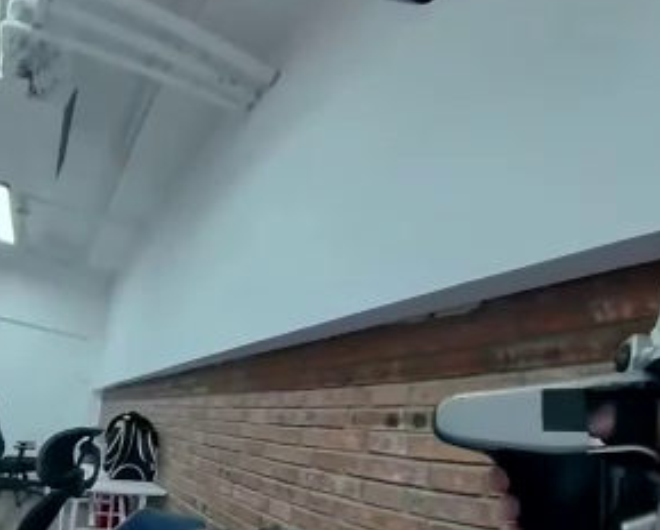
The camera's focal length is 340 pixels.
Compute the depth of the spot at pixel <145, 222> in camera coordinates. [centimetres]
347.9cm

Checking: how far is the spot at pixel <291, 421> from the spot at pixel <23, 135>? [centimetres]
251.2cm

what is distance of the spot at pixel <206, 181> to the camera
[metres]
2.167m

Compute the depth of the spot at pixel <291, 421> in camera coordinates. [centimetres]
102.1cm

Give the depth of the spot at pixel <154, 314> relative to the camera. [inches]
85.4in

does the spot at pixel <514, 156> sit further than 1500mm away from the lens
no

